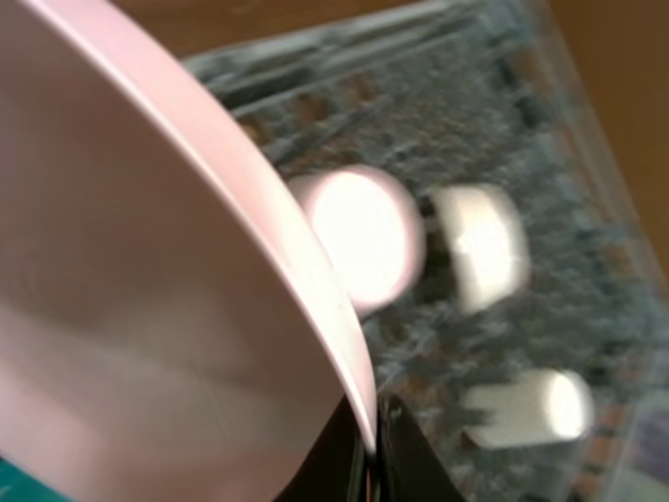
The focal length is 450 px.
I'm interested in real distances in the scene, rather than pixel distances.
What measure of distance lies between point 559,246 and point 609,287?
10.9 centimetres

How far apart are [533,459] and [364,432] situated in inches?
19.36

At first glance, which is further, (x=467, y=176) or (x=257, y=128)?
(x=467, y=176)

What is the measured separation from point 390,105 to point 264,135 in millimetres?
154

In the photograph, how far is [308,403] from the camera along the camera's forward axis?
0.369 feet

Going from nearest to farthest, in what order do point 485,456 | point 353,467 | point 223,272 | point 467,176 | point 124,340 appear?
point 353,467
point 223,272
point 124,340
point 485,456
point 467,176

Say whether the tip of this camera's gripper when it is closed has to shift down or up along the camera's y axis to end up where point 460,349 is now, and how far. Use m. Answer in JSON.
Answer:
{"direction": "down", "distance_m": 0.067}

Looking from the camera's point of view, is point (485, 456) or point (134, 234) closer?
point (134, 234)

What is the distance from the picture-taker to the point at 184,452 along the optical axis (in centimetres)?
15.0

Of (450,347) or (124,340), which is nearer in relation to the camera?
(124,340)

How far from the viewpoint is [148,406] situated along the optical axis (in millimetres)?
149

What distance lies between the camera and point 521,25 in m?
0.603

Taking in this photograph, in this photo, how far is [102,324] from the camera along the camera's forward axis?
0.451 ft

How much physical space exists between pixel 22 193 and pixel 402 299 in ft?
1.129

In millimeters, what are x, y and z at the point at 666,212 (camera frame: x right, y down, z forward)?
(530, -61, 674)

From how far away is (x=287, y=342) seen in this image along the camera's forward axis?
0.335 ft

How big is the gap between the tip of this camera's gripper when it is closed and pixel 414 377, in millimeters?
341

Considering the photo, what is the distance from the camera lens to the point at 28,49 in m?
0.083

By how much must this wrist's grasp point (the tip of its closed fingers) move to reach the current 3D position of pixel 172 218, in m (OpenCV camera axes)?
(-0.041, -0.041, 0.002)

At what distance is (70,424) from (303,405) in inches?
3.70

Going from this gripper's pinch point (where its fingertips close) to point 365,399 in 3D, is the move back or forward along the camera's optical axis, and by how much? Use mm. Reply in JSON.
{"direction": "back", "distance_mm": 23}

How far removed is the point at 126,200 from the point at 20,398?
99 millimetres

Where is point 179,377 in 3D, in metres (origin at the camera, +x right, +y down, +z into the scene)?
(-0.045, 0.037, 0.137)

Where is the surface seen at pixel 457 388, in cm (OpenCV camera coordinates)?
(12.4, 13.8, 44.4)

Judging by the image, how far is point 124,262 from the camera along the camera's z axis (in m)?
0.117

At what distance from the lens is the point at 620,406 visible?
494 millimetres

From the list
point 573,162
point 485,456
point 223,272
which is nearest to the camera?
point 223,272
